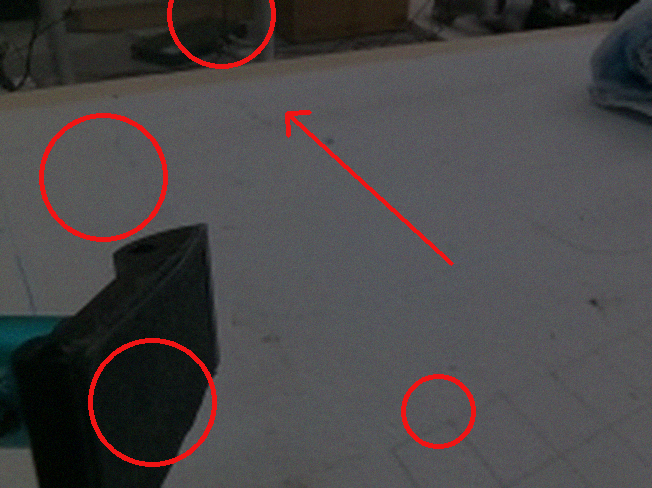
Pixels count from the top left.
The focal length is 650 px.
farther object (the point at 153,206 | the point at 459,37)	point at 459,37
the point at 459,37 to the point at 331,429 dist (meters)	2.41
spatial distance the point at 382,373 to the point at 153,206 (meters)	0.13
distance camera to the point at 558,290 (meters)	0.23
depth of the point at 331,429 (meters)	0.18
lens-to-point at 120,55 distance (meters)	2.19
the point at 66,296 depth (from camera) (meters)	0.22
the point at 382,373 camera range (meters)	0.19
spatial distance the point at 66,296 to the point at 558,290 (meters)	0.17
